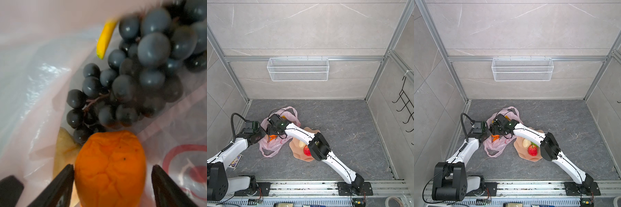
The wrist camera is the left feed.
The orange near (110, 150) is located 16 millimetres from the end effector's fingertips.
